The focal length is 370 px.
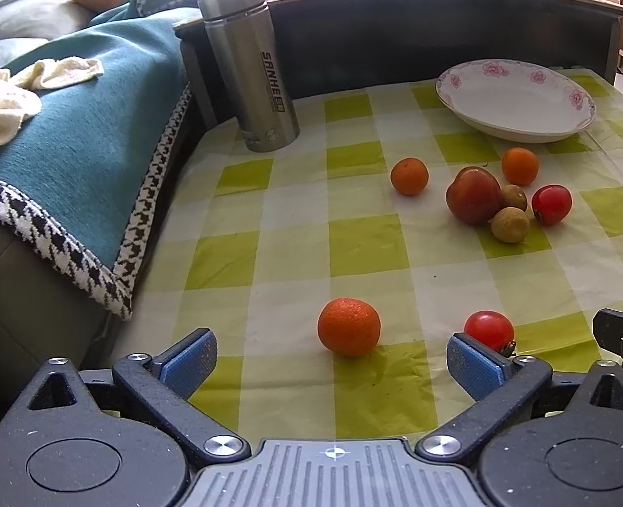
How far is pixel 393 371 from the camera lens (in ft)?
0.662

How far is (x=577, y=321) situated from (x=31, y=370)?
0.349 m

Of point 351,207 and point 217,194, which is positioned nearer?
point 351,207

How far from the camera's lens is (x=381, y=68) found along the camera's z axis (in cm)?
42.7

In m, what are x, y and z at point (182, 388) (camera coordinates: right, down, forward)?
(-0.043, 0.044, 0.111)

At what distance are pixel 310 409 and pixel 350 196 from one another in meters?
0.182

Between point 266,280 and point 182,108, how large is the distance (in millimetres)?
290

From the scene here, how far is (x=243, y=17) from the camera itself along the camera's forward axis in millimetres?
286

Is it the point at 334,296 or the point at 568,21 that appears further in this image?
the point at 568,21

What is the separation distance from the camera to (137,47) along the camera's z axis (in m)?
0.351

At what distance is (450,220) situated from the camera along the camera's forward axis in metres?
0.271

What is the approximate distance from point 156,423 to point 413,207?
258mm

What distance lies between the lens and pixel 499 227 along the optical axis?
237 millimetres

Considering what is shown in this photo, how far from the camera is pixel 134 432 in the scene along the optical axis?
0.203 ft

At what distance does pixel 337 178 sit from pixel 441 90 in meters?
0.158

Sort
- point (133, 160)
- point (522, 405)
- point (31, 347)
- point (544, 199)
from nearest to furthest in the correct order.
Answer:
point (522, 405) → point (31, 347) → point (544, 199) → point (133, 160)

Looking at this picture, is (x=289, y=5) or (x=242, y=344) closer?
(x=242, y=344)

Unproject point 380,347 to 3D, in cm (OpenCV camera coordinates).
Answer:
(4.1, 5.6, 21.4)

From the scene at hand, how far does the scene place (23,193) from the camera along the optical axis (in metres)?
0.173

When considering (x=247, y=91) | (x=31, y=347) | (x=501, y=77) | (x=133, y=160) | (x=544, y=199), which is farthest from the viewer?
(x=501, y=77)

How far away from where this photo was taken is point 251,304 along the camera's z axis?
25.4 cm

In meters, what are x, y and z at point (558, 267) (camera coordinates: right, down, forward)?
(0.174, 0.011, 0.220)

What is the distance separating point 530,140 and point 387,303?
214 mm
